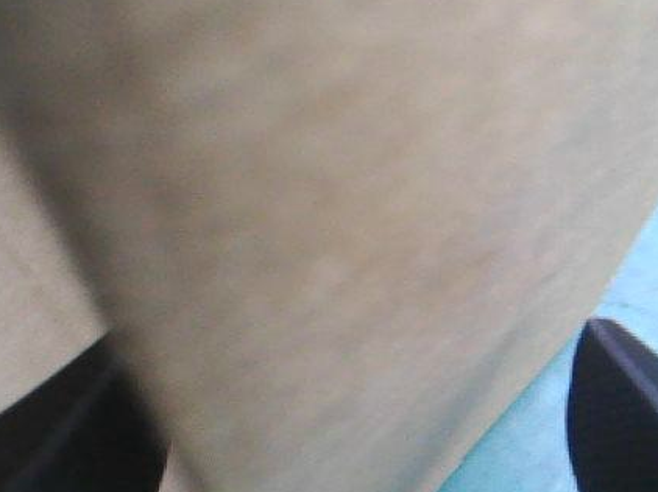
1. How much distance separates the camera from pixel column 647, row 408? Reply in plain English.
The distance between the lens and pixel column 647, row 408 is 9.3 cm.
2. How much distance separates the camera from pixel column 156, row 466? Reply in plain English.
The distance between the lens and pixel column 156, row 466 is 11.7 cm.
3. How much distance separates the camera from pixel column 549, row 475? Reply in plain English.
The distance between the lens and pixel column 549, row 475 is 20.3 cm.
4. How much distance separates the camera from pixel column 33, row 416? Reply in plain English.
The distance between the lens and pixel column 33, row 416 is 9.0 cm.
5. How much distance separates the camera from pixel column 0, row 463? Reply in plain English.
The distance between the lens and pixel column 0, row 463 is 8.1 cm.
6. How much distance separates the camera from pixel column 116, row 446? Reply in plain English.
The distance between the lens and pixel column 116, row 446 is 10.0 cm.
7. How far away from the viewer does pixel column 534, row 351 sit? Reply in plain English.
From where the picture was taken, pixel column 534, row 351 is about 18.0 cm away.
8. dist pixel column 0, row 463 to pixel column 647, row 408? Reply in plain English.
As the crow flies, pixel column 0, row 463 to pixel column 647, row 408 is 7.1 cm.
